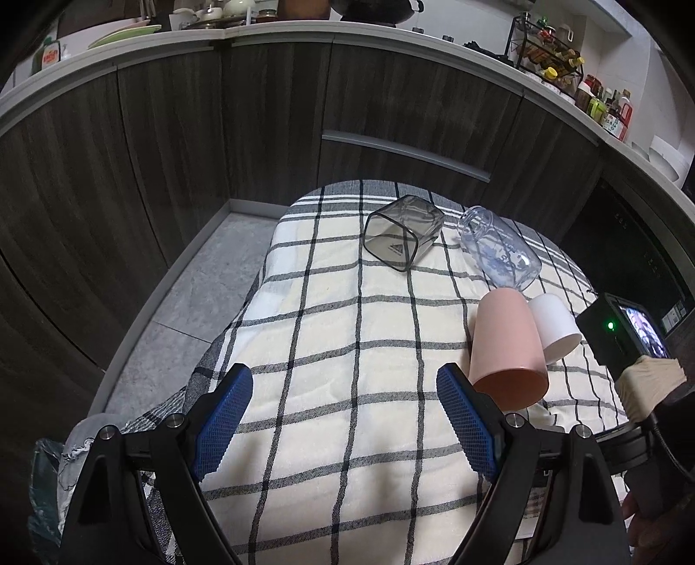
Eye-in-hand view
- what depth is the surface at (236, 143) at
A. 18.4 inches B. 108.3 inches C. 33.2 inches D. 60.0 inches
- C. 33.2 inches
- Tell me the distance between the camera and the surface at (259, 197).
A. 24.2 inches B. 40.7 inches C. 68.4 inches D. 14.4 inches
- B. 40.7 inches
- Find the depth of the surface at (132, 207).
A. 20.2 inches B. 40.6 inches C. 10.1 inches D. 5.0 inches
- A. 20.2 inches
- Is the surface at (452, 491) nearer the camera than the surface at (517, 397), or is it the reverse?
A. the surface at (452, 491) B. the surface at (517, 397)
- A. the surface at (452, 491)
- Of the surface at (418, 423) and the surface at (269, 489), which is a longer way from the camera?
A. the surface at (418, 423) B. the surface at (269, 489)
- A. the surface at (418, 423)
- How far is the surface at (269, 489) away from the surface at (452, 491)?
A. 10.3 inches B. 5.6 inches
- B. 5.6 inches
